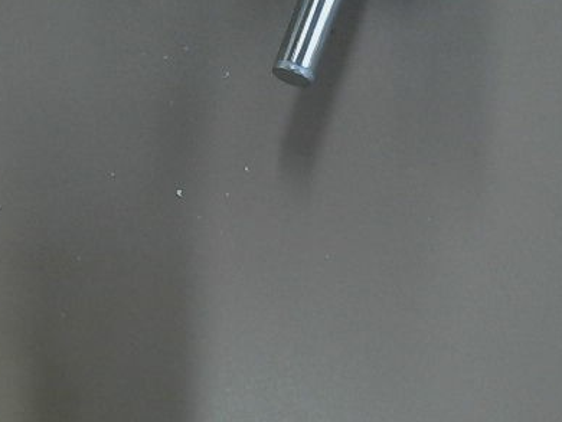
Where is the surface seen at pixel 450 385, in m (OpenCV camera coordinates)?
(0.087, 0.090, 0.346)

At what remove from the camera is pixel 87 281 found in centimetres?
34.7

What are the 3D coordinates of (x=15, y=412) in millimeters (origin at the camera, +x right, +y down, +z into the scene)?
(-143, 109, 347)

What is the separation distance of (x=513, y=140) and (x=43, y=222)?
246 millimetres

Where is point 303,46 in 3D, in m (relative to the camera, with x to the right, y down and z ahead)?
(0.009, -0.070, 0.291)

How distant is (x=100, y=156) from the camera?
348 millimetres

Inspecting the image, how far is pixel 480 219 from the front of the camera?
345 mm

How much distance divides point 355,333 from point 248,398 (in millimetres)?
65

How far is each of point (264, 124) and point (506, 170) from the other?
124 mm

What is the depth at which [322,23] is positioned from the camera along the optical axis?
0.293 meters

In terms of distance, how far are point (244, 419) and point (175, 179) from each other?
5.19 inches

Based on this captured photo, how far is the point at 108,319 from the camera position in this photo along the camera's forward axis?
1.139 feet

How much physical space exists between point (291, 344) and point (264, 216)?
6.8cm

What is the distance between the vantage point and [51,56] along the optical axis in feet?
1.145

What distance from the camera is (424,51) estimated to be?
34.6cm

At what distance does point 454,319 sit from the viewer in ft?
1.134

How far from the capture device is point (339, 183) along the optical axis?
1.137ft

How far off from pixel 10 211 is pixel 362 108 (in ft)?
0.633
